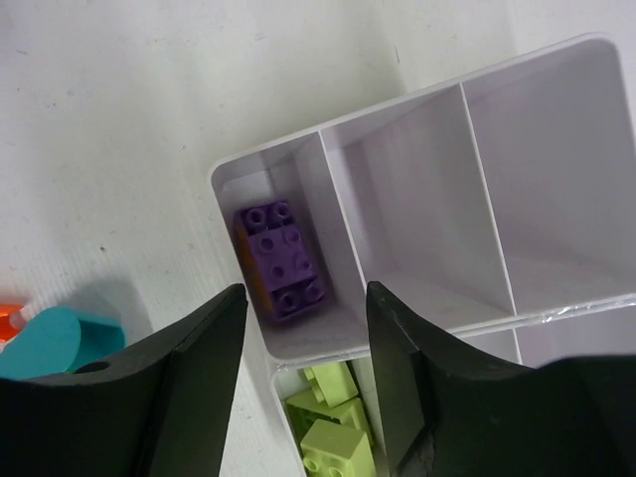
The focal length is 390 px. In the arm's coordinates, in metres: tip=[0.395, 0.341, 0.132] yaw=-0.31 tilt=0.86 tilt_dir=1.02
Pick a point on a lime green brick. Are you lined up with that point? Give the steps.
Lime green brick: pixel (336, 451)
Spot straight below the gripper: (281, 274)
Gap right in the image ≈ 0.024 m
Gap up in the image ≈ -0.091 m
Image right, in the arm's axes = (cos(yaw), sin(yaw)) = (cos(-0.31), sin(-0.31)) = (0.952, -0.305)
Image up, in the arm's axes = (-sin(yaw), cos(yaw)) = (0.305, 0.952)
Move = gap right * image right + gap up * image up = 0.024 * (0.952, -0.305) + (-0.091) * (0.305, 0.952) = (-0.005, -0.094) m
Goal = tip + move = (0.395, 0.341) + (-0.005, -0.094) = (0.390, 0.247) m
Length of the move = sqrt((-0.005)^2 + (-0.094)^2) = 0.094 m
Lined up (within 0.02 m)? 0.094 >= 0.02, so no
